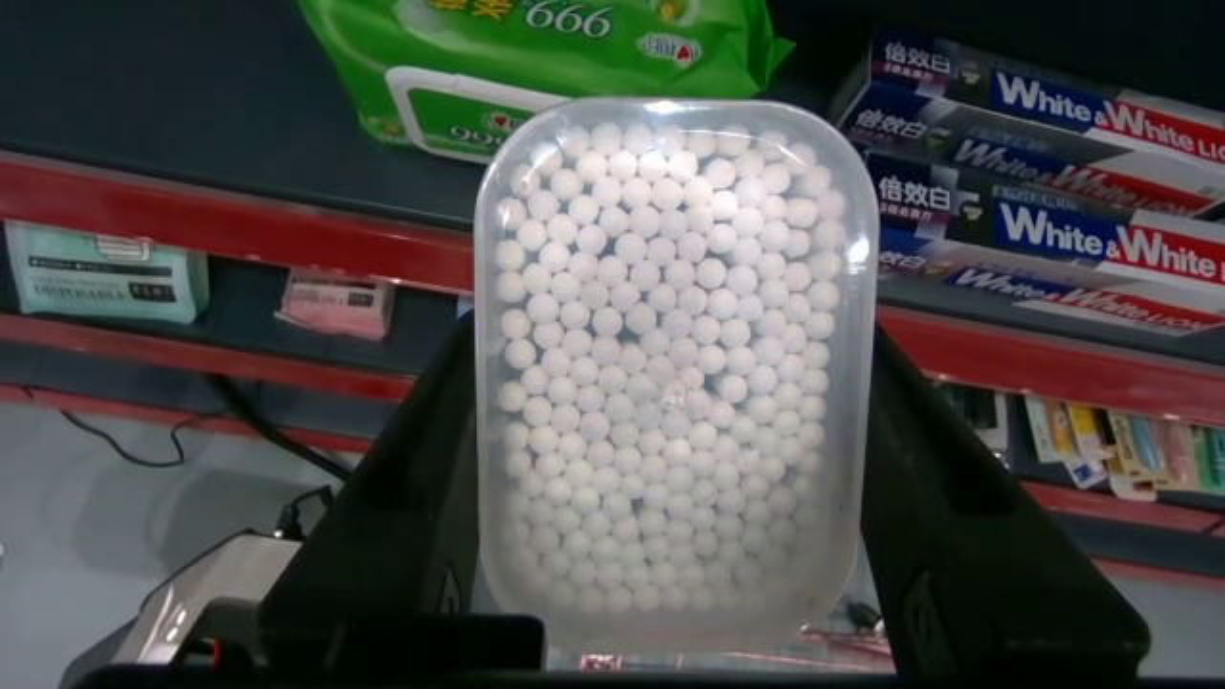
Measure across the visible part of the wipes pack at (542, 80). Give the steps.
Real span: about 19.1 cm
Opposite edges: (343, 80), (766, 80)
Span in pixels = 766 - 343 = 423 px
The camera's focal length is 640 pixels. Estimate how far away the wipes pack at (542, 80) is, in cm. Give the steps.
Distance = focal length * real span / span in pixels = 640 * 19.1 / 423 = 28.9 cm
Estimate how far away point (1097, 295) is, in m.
0.339
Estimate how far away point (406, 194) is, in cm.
34.3
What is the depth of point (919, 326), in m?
0.358
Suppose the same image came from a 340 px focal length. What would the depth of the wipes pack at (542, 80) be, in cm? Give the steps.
Distance = focal length * real span / span in pixels = 340 * 19.1 / 423 = 15.4 cm
